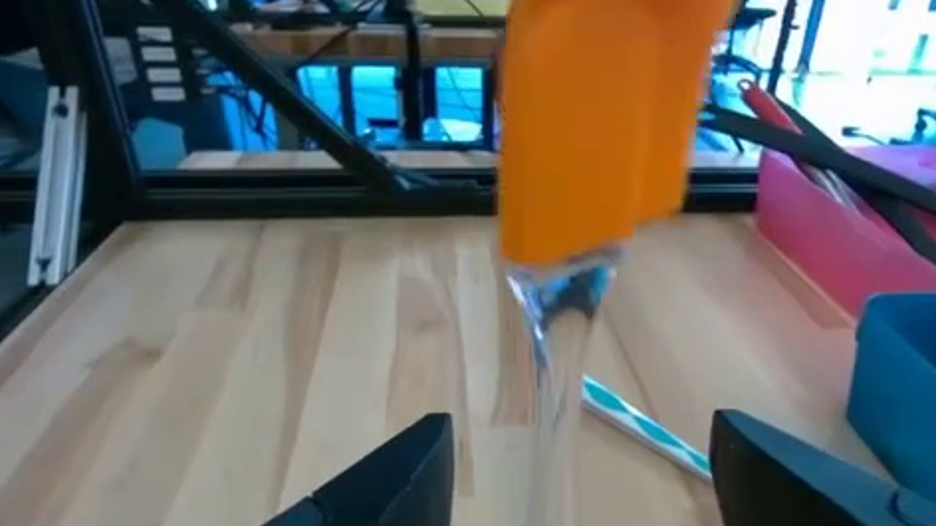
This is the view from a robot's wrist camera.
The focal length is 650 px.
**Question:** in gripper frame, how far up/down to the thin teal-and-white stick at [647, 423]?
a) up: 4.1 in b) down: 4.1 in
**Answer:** b)

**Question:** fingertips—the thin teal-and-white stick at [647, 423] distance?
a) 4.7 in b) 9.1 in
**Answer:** b)

